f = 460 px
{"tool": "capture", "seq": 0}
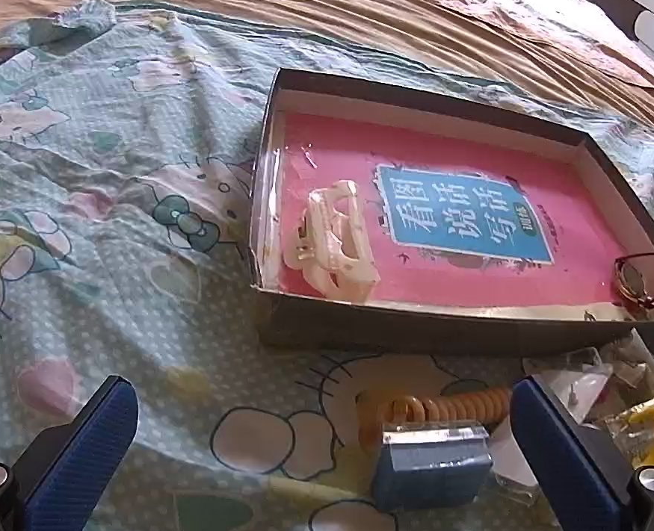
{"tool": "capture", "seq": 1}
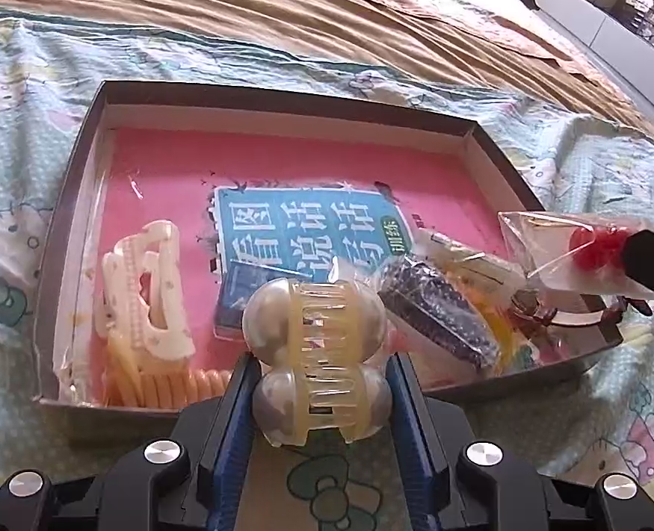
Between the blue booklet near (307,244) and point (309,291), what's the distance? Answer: The distance is about 15.1 centimeters.
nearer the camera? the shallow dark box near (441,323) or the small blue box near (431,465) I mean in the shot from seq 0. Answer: The small blue box is nearer.
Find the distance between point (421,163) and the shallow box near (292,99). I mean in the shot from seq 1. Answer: Estimated: 11.7 centimeters.
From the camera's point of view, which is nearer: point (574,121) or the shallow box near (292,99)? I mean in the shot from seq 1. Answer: Pretty sure it's the shallow box near (292,99).
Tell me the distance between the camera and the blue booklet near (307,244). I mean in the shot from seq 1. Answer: 26.2 centimeters, roughly.
